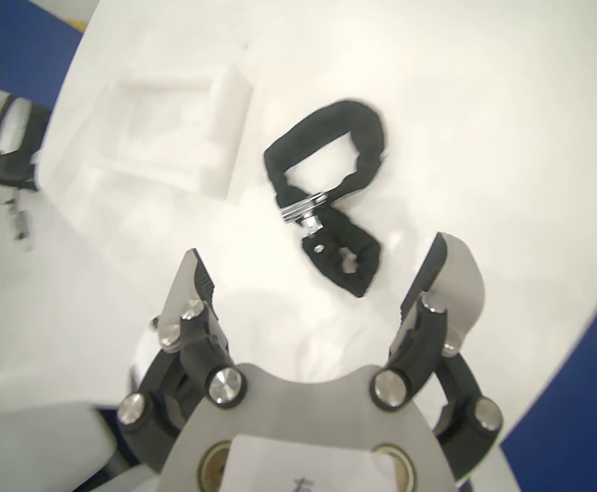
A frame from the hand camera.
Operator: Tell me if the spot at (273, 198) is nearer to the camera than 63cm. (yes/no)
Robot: Yes.
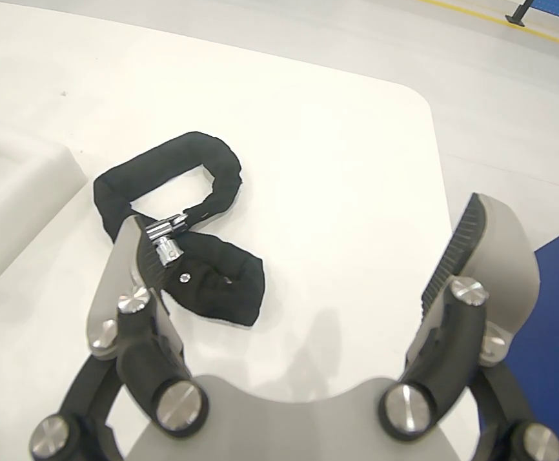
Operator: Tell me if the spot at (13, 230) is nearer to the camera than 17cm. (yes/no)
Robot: No.
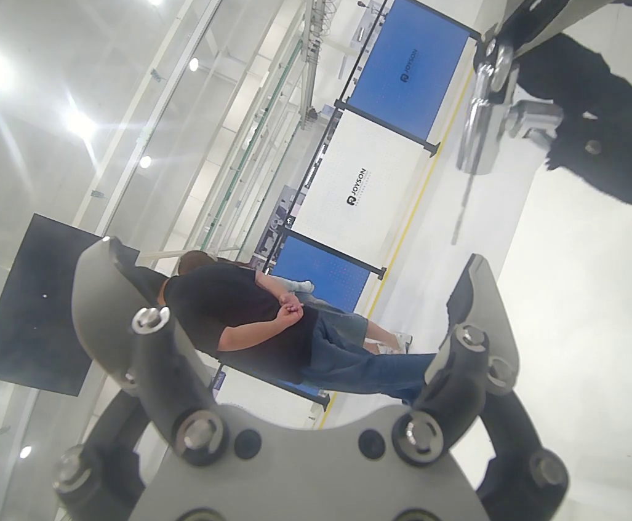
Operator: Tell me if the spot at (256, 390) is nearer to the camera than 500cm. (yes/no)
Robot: Yes.
